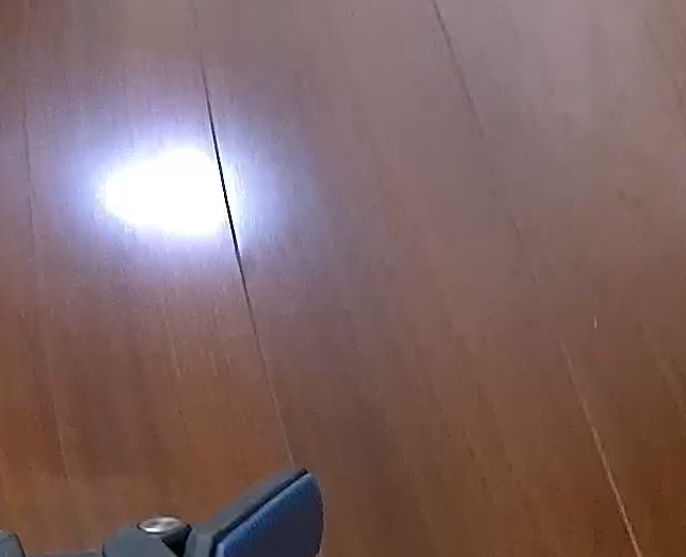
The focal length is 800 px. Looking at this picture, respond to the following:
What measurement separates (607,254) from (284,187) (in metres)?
0.19

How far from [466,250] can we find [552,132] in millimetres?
78

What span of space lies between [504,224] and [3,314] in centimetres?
34.5

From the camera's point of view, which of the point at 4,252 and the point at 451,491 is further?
the point at 4,252

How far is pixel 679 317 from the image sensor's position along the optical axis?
1.198 feet

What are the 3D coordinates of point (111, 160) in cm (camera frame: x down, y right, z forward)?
(-7.7, -15.7, 51.5)

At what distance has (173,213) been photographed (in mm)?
485

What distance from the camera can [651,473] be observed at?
35.4 centimetres

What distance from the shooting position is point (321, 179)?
0.45 meters

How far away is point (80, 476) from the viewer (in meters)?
0.47

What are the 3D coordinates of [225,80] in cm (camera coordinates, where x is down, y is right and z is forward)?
(-12.4, -7.8, 49.6)

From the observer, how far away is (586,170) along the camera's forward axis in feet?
1.31

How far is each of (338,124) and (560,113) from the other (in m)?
0.13

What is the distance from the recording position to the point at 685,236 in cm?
37.3

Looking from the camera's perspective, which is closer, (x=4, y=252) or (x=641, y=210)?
(x=641, y=210)

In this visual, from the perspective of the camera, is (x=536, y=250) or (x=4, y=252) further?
(x=4, y=252)

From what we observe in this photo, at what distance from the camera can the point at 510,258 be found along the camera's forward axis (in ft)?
1.32

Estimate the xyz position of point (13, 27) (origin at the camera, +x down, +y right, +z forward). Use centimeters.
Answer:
(-20.1, -28.0, 59.6)

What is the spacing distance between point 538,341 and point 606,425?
5.4 centimetres

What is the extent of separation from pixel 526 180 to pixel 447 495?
16.7 centimetres

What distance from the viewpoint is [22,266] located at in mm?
524
